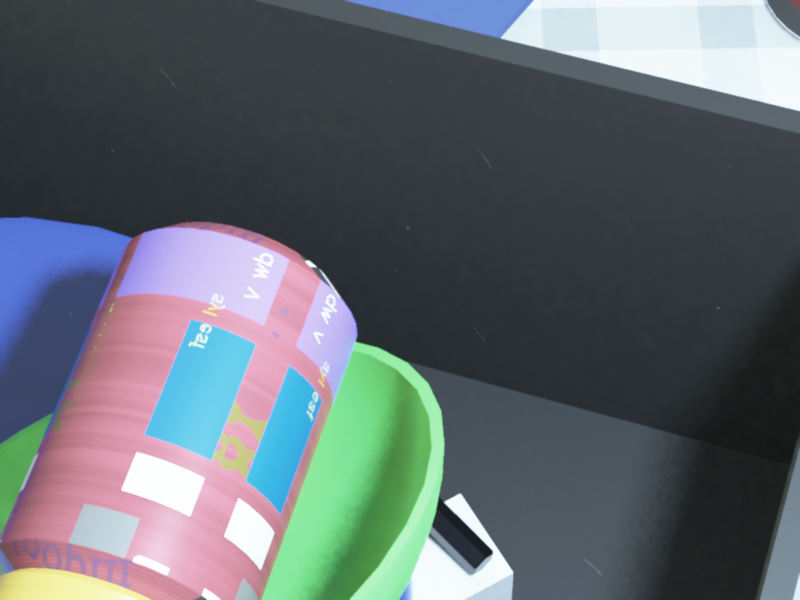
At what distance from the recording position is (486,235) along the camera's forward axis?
664mm

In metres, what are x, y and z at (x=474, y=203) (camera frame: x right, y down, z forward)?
(0.021, -0.028, 0.652)

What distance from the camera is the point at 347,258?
0.698m

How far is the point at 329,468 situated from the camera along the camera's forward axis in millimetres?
595

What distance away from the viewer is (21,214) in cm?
73.9

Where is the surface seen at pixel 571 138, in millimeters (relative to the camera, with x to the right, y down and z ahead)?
(46, -43, 612)

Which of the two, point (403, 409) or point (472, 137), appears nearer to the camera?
point (403, 409)

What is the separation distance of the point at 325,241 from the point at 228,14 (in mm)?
102

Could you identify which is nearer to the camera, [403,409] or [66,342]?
[403,409]

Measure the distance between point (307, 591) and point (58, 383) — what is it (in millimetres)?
106

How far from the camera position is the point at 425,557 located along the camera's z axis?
669 mm

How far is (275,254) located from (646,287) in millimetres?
151

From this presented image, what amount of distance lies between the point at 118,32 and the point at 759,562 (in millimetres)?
252

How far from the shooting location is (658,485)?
714 mm

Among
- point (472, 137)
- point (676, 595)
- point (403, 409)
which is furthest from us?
point (676, 595)

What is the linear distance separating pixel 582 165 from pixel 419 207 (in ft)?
0.203

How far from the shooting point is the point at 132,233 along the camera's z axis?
0.727 meters

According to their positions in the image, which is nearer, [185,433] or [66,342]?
[185,433]

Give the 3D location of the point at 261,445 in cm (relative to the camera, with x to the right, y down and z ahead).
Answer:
(-3.2, 3.4, 53.2)

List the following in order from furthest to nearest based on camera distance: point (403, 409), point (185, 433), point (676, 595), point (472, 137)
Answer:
point (676, 595) > point (472, 137) > point (403, 409) > point (185, 433)

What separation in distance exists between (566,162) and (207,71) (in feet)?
0.342

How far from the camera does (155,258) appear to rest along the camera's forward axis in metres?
0.550

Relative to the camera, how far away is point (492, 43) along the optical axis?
597mm
